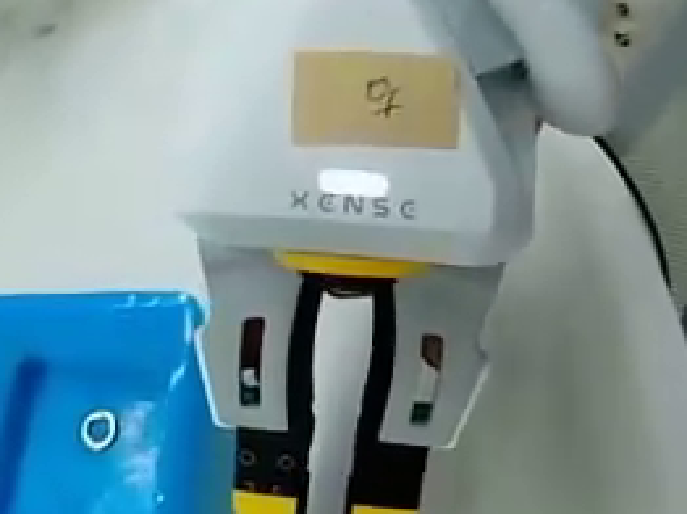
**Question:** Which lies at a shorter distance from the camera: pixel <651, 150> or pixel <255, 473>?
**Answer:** pixel <255, 473>

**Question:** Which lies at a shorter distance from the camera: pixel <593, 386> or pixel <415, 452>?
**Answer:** pixel <415, 452>

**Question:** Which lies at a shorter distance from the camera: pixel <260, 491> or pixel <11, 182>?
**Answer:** pixel <260, 491>

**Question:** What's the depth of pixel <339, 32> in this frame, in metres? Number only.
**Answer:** 0.084

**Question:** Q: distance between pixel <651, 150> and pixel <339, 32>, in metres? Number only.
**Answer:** 0.344

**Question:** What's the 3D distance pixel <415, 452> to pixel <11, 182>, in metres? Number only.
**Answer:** 0.335

